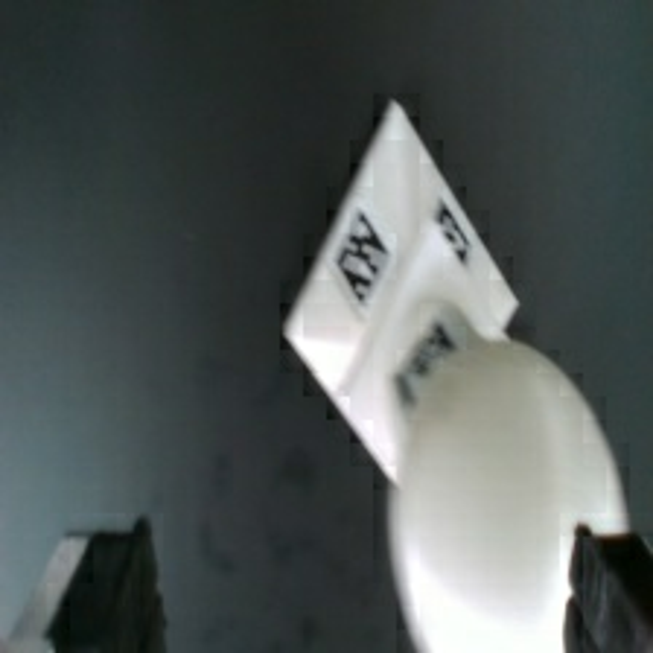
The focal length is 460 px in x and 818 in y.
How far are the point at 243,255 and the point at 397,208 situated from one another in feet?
0.27

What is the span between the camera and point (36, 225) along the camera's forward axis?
0.23 meters

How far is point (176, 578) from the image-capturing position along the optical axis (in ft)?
0.88

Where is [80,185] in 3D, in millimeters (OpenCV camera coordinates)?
(-124, -38, 229)

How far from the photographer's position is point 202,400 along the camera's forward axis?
25.3cm

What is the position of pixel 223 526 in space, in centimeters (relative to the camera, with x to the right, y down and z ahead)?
(-6.2, 6.7, 26.6)

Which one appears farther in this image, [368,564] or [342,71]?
[368,564]

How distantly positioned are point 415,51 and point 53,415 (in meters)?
0.22

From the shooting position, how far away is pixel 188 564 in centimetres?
26.8

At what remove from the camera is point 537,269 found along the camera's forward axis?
257 millimetres

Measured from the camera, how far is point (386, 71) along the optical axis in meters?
0.23

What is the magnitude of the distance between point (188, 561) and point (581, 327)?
0.24 meters

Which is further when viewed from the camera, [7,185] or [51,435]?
[51,435]

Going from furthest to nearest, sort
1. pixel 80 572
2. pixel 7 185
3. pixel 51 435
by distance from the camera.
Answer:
pixel 51 435 > pixel 7 185 > pixel 80 572

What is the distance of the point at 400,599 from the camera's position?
0.28 metres

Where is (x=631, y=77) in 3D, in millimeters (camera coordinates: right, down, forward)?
(159, -73, 244)

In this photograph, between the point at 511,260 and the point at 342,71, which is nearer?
the point at 342,71

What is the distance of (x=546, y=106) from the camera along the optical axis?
0.24 m

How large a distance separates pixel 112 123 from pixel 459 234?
0.18 metres

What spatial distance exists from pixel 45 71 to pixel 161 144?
0.182 feet

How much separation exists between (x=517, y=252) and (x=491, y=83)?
54 mm

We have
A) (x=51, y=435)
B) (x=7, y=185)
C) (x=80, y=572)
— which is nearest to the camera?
(x=80, y=572)

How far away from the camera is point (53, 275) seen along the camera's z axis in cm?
23.5
